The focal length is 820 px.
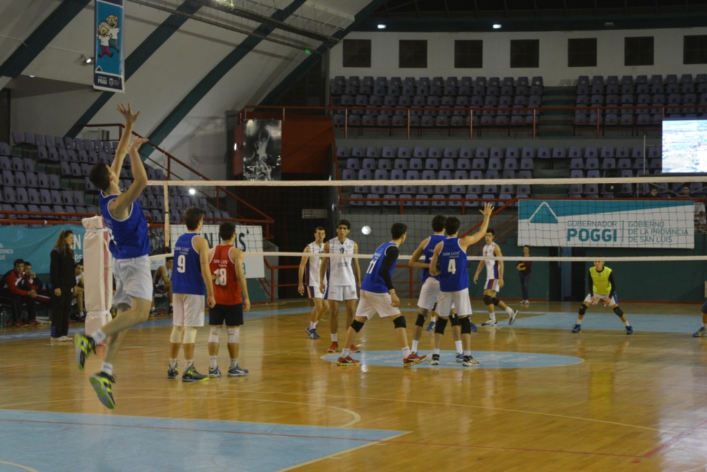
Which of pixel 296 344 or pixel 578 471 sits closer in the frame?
pixel 578 471

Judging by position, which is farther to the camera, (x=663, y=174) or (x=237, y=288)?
(x=663, y=174)

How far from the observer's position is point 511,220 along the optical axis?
2509 cm

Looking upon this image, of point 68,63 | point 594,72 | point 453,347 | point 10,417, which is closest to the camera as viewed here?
point 10,417

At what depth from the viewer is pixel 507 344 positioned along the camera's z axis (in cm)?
1348

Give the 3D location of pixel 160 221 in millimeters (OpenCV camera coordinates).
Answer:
(-5460, -410, 23203)

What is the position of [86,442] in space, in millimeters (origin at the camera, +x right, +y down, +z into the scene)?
(-2109, 1631, 6480)

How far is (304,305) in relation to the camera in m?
23.5

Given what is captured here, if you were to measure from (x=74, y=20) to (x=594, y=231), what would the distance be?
1542cm

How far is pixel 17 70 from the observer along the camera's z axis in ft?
69.7

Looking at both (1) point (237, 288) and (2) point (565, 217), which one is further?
(2) point (565, 217)

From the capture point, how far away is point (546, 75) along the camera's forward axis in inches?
1254

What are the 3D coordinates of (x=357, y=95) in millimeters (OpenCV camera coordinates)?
(166, -5186, 30344)

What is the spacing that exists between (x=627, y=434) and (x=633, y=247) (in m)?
18.3

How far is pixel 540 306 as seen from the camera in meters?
22.6

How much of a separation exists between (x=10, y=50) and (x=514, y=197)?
48.0ft

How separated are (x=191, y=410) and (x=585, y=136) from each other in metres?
23.5

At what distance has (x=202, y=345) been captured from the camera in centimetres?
1354

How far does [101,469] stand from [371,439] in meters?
2.10

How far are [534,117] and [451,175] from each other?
347cm

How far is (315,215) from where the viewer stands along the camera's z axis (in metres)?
28.3

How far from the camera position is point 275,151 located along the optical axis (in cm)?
2848

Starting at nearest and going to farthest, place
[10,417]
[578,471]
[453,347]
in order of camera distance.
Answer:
1. [578,471]
2. [10,417]
3. [453,347]
